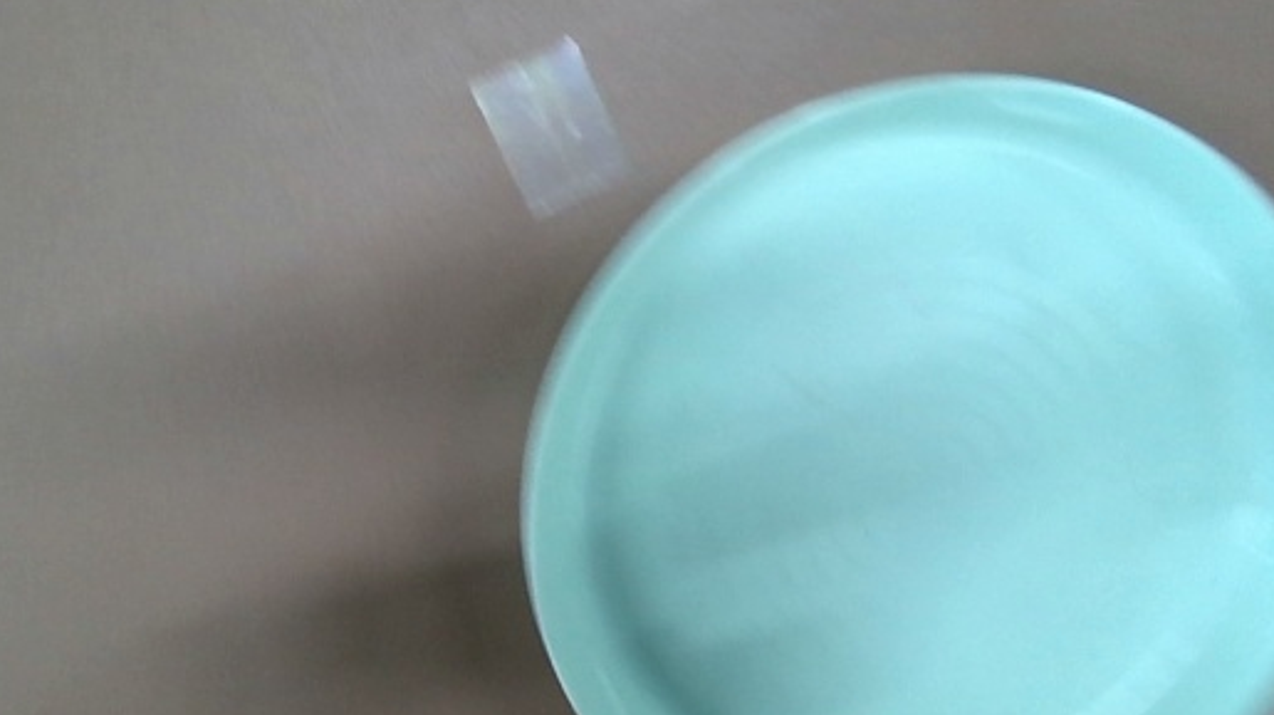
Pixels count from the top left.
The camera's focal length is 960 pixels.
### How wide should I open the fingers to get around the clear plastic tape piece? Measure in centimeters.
2.4 centimeters

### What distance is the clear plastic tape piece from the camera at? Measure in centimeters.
20.1 centimeters

